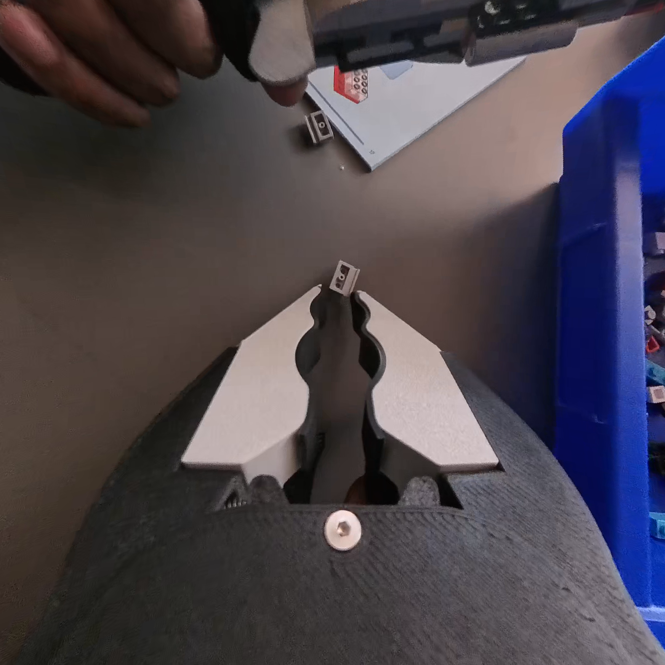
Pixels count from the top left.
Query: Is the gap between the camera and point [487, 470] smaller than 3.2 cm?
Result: No.
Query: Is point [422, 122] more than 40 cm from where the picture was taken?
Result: No.
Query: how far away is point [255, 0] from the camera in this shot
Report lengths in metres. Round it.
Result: Approximately 0.11 m.
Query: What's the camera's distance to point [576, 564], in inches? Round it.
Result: Approximately 2 in.
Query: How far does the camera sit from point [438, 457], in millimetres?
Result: Approximately 67 mm.
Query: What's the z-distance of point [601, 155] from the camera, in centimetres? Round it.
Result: Approximately 12 cm.
